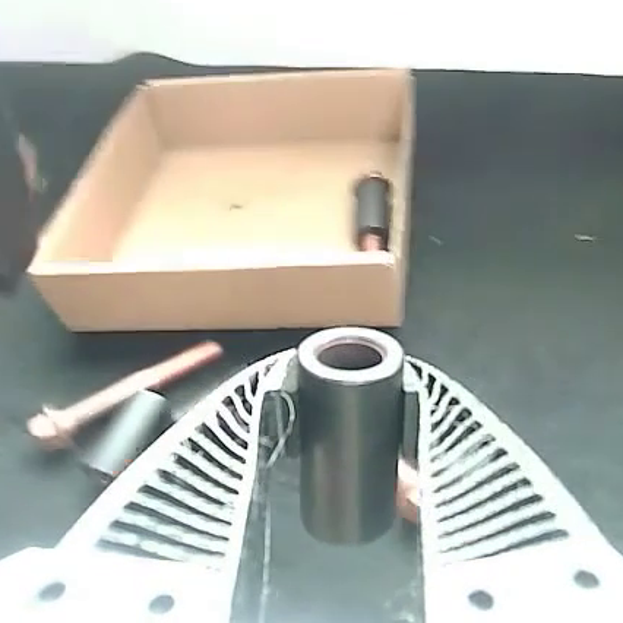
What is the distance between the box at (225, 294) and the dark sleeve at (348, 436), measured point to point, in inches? They're about 6.8 in apart.
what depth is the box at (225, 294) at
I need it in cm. It's 28.0 cm away.
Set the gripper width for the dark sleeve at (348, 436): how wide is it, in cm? 1.9 cm
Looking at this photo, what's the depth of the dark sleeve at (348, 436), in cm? 11.7 cm from the camera.
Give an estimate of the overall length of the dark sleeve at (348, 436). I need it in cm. 4.1 cm.
